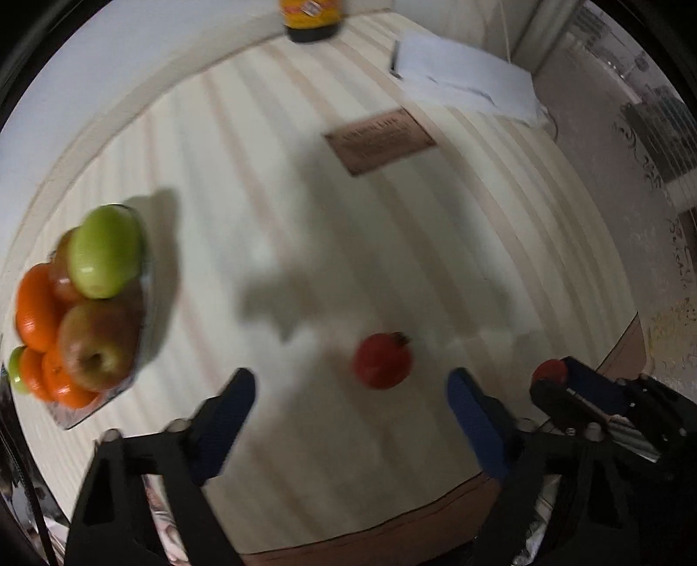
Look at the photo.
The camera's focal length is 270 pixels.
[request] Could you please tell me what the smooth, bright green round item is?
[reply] A green apple
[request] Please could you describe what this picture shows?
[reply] A black gripper is held over a striped tabletop with a small red fruit between its fingers, a container of fruit on the left, and a brown card and white paper farther back.
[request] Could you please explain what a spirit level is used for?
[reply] A spirit level is used to check whether a surface is perfectly horizontal or vertical.
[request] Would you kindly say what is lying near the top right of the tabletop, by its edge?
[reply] A piece of white paper
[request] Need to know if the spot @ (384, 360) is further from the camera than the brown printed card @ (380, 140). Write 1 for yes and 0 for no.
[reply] 0
